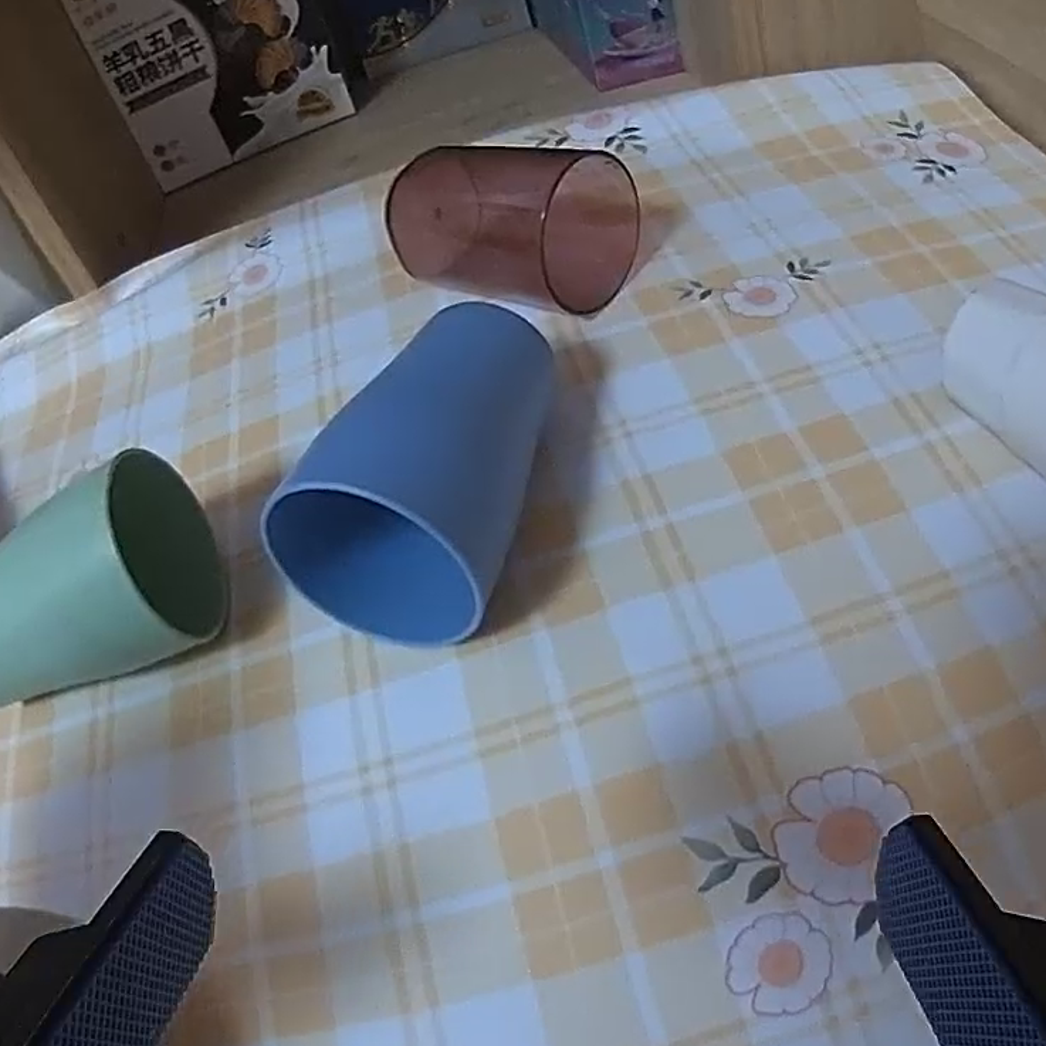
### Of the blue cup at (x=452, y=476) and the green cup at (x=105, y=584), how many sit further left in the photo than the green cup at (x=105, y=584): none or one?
None

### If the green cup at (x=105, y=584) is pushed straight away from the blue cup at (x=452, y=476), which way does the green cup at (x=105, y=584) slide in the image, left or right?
Left

